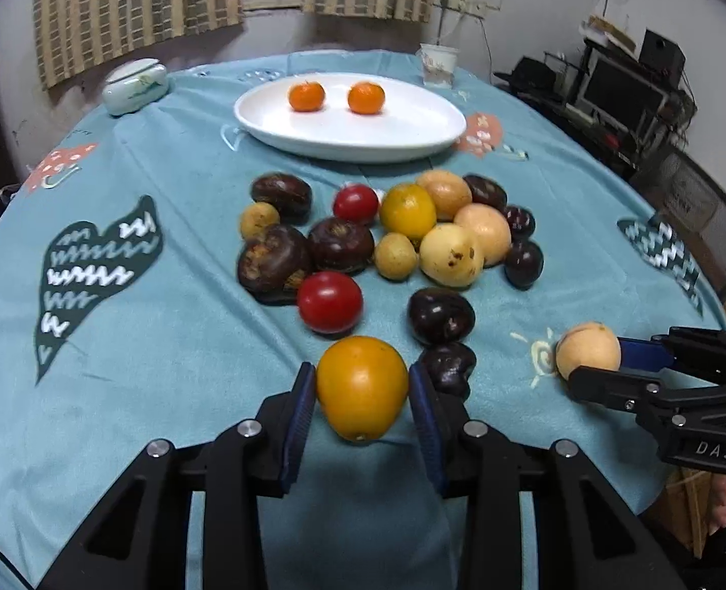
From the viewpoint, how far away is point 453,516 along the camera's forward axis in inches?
4.07

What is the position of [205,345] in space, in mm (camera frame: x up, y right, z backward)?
(-27, -83, -149)

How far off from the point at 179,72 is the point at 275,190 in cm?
66.0

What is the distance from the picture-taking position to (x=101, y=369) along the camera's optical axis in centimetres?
12.9

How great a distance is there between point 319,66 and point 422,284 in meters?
0.559

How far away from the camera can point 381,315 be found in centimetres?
17.2

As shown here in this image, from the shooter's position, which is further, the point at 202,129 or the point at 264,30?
the point at 264,30

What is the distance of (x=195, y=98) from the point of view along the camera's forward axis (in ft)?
1.233

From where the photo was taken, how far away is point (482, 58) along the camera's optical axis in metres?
1.029

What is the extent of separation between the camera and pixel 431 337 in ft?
0.487

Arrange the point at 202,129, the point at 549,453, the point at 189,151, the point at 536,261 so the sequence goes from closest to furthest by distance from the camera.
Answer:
the point at 549,453 → the point at 536,261 → the point at 189,151 → the point at 202,129

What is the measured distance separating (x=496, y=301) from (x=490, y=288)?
1.1 cm

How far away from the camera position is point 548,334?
0.562 feet

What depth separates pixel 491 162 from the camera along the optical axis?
0.944 feet

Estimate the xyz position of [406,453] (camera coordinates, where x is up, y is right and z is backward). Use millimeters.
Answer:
(-69, 19, -123)

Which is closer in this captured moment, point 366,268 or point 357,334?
point 357,334

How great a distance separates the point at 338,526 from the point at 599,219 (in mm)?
360
